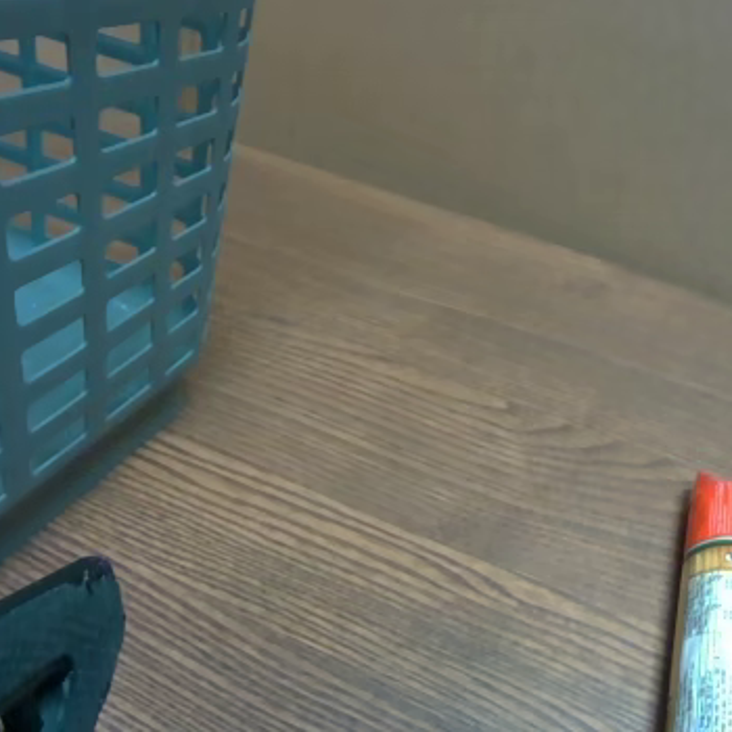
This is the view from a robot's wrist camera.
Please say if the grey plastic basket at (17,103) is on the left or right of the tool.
left
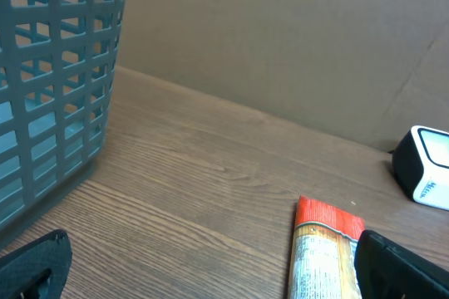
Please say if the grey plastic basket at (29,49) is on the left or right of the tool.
left
